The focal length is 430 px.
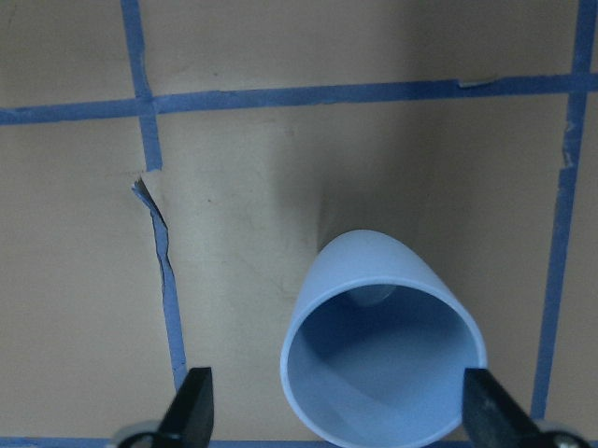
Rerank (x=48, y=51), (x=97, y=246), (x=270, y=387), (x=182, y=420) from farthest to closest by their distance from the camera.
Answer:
(x=270, y=387), (x=97, y=246), (x=48, y=51), (x=182, y=420)

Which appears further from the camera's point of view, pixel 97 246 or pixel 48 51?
pixel 97 246

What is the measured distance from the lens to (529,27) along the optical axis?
0.21 m

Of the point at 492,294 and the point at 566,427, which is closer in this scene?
the point at 492,294

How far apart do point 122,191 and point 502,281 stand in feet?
0.75

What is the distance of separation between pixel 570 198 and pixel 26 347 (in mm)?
350

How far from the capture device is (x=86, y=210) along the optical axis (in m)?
0.26

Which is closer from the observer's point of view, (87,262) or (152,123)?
(152,123)

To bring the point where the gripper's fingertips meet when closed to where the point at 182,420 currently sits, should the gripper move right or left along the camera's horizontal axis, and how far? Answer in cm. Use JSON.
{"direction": "left", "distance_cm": 4.4}

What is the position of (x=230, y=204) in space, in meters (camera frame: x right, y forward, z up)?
(-0.042, 0.251, 0.011)

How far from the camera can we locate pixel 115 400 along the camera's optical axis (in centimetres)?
29.6

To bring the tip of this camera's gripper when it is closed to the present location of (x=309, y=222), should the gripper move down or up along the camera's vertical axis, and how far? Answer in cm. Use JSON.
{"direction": "up", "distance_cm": 5.9}

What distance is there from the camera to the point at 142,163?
0.25 metres

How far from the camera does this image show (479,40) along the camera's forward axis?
0.22m

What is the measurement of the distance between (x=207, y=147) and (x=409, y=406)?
0.545 feet

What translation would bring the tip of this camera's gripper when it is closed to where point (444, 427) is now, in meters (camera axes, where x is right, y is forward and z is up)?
(0.043, 0.009, -0.021)

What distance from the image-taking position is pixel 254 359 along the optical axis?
28.0cm

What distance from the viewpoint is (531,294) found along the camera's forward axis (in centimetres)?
25.6

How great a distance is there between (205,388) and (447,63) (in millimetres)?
191

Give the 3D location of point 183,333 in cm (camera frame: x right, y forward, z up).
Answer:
(-7.7, 27.7, -7.1)

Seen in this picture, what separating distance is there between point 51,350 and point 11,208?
0.322 feet

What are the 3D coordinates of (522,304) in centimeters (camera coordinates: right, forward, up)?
(13.1, 25.8, -4.9)

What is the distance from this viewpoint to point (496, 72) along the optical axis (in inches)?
8.73

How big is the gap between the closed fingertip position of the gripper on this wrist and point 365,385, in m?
0.05

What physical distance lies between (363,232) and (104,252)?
0.515 feet

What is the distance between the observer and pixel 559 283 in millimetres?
253

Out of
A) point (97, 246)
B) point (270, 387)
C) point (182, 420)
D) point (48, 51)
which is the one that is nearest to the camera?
point (182, 420)
